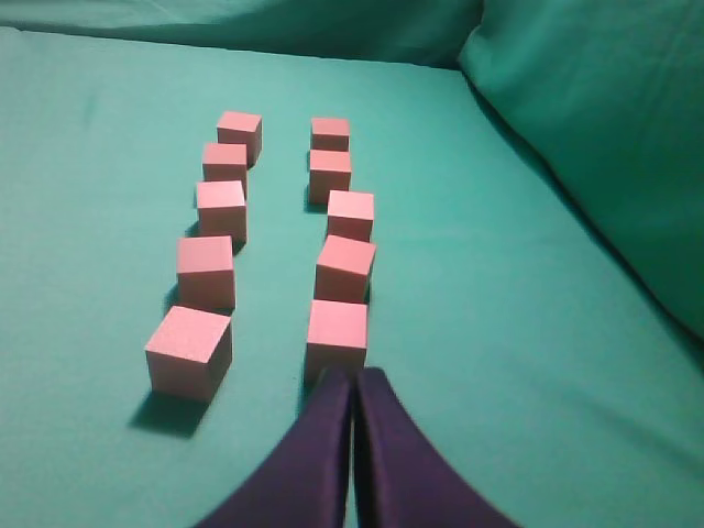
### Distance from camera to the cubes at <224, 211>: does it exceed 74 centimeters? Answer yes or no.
No.

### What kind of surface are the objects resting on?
They are resting on a smooth green surface.

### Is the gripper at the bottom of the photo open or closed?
The gripper looks closed, with its two dark fingers together.

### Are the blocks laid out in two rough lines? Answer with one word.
Yes

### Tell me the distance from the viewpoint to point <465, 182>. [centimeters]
46.3 centimeters.

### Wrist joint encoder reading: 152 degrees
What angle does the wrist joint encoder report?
The wrist joint encoder reports 152 degrees.

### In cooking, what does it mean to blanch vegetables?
It means to boil them briefly and then cool them quickly in ice water.

